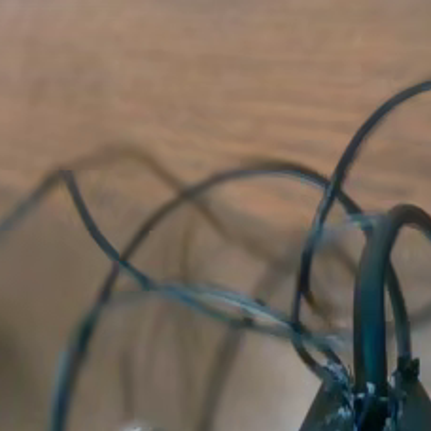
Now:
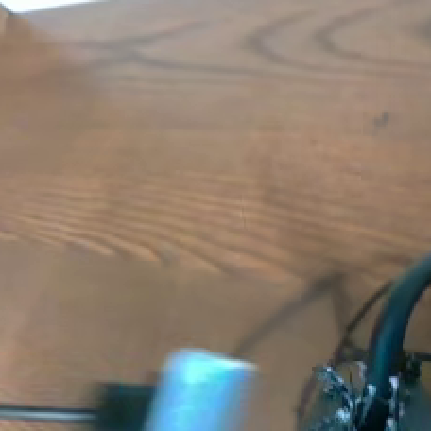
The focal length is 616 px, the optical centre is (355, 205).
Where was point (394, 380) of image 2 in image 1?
on the gripper
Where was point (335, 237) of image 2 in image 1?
[123, 140]
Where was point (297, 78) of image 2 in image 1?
out of view
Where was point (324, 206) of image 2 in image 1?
[106, 101]
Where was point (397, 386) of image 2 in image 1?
on the gripper
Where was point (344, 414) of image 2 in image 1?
on the gripper
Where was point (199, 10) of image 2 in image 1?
out of view
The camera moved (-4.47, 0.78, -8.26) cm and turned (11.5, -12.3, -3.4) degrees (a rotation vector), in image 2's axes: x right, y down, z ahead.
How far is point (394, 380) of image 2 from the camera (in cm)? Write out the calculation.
In image 1: it moves with the camera, so can't triangulate
Estimated depth ≈ 8.9 cm
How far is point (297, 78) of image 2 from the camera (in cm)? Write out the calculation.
In image 1: out of view, so can't triangulate
Estimated depth ≈ 59.2 cm
